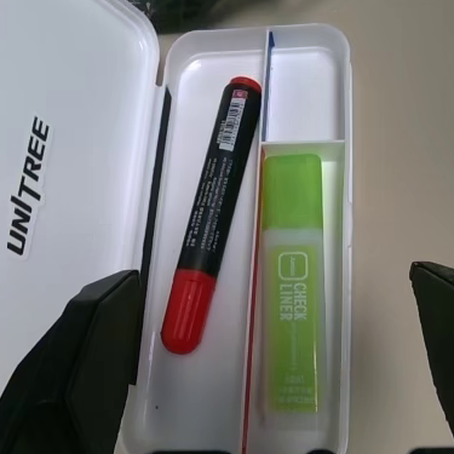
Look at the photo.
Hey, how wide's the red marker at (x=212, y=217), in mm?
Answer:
17
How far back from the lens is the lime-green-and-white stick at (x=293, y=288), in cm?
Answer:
19.0
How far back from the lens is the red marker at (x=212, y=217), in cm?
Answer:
20.0
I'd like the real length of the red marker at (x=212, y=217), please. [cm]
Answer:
12.6
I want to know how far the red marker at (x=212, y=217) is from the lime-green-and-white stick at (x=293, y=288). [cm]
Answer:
4.5
